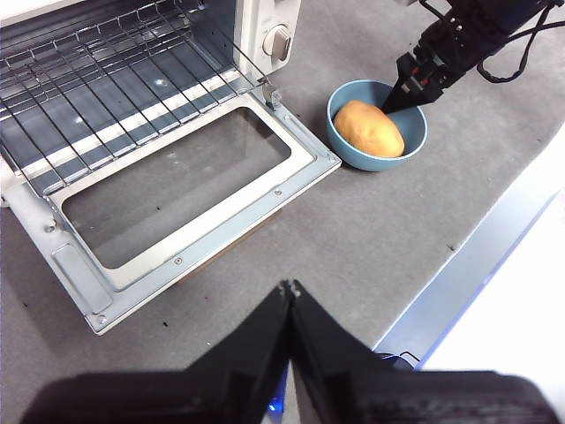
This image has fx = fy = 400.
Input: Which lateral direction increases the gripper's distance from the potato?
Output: left
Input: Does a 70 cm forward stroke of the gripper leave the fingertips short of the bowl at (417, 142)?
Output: no
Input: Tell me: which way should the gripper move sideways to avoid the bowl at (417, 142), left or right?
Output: left
